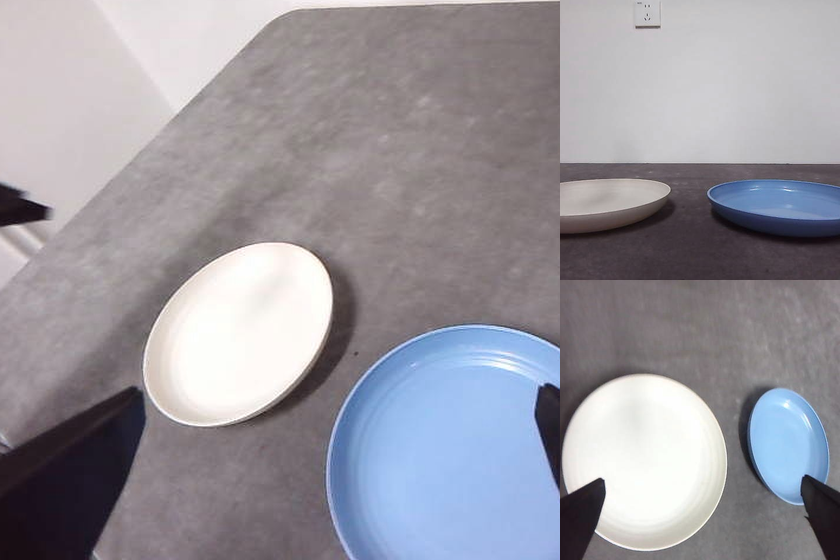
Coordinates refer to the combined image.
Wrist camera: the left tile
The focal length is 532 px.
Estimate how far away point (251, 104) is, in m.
0.801
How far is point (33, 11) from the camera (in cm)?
119.7
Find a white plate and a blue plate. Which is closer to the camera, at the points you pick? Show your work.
White plate: at (243, 333), depth ~ 52.2 cm
Blue plate: at (472, 448), depth ~ 37.5 cm
Comparison: 37.5 < 52.2
Closer to the camera: blue plate
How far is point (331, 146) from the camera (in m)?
0.664
